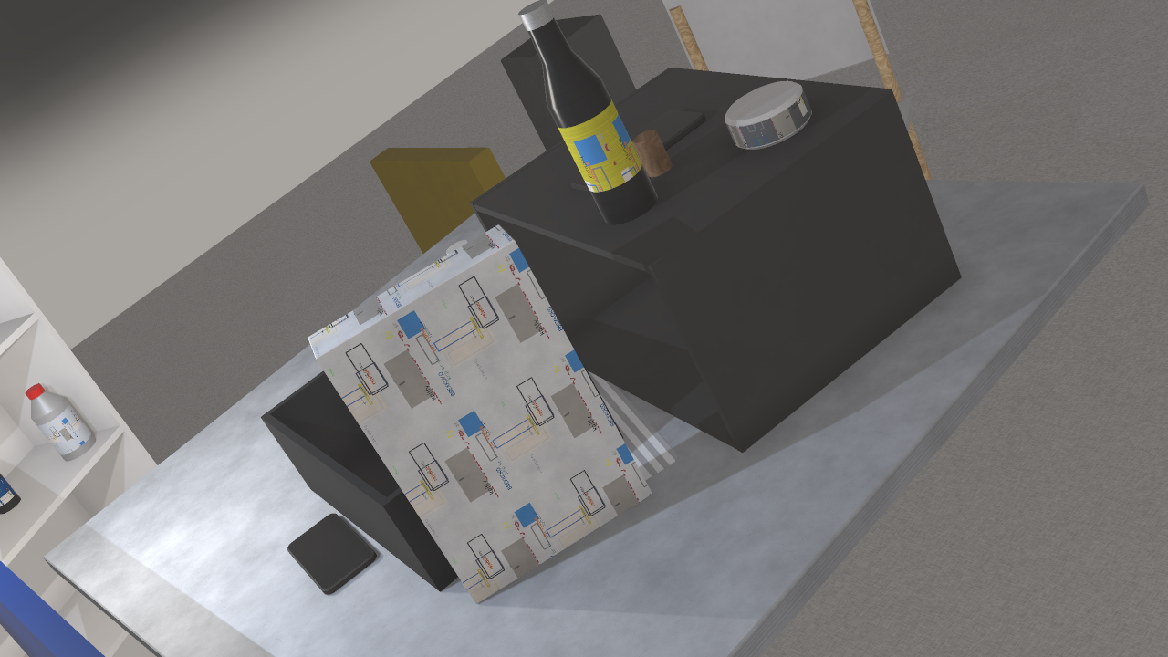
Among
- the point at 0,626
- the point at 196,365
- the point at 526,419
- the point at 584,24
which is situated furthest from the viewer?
the point at 196,365

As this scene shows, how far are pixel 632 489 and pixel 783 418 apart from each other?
17.0 centimetres

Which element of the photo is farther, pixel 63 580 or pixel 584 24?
pixel 584 24

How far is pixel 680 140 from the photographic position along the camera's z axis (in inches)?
57.58

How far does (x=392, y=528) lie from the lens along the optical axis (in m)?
1.349

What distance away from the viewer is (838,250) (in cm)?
133.0

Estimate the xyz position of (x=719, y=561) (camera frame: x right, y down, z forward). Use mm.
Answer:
(124, 213, 1207)

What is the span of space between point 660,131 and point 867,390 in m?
0.381

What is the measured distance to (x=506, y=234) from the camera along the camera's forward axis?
4.009ft

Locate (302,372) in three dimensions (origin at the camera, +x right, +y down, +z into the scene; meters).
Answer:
(-0.428, 0.067, 2.009)

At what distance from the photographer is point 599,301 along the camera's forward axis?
5.583ft

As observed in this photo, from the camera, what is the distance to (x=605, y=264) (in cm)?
169.4

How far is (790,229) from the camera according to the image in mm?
1296

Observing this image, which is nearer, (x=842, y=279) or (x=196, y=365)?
(x=842, y=279)

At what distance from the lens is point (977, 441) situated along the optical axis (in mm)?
2551

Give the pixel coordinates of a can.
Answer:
[767,115]

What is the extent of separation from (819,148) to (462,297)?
382mm

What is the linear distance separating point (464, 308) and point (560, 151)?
0.448 meters

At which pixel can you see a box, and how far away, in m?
[482,412], 1.249 m
